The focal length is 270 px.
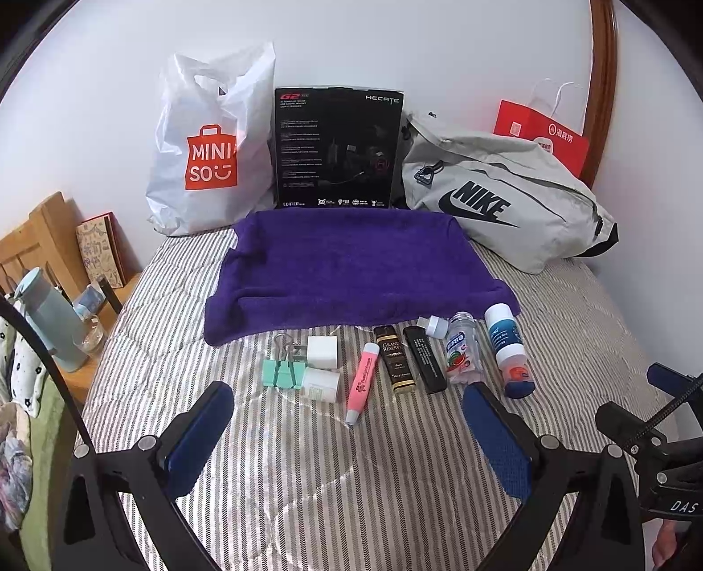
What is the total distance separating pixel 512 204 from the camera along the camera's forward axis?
1.193 ft

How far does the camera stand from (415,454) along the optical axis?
19.4 centimetres

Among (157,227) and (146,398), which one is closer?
(146,398)

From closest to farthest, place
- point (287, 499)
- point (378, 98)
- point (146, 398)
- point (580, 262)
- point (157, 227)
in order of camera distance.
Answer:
point (287, 499) < point (146, 398) < point (378, 98) < point (157, 227) < point (580, 262)

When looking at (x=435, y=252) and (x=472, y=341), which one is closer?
(x=472, y=341)

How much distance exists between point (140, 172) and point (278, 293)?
50.8cm

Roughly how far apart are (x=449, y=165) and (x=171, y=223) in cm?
49.1

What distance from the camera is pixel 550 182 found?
324 mm

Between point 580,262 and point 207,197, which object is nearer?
point 207,197

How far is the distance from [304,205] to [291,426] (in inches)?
15.19

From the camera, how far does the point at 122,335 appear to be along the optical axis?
0.854ft

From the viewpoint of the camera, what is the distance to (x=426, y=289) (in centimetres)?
34.3

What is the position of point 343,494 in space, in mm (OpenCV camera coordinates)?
(-6, 160, 166)

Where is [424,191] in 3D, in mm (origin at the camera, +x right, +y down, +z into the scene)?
(130, -170, 458)

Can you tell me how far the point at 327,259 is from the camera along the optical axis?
376 millimetres

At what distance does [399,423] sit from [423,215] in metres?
0.34

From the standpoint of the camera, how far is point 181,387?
0.22 m

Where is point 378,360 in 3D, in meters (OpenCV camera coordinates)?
(0.028, 0.075, 0.267)

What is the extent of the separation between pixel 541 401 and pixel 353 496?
0.722 ft

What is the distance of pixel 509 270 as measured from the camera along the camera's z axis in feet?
1.33

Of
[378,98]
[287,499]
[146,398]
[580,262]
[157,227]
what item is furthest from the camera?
[580,262]

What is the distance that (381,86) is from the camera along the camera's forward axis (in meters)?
0.42

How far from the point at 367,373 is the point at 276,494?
0.447 ft
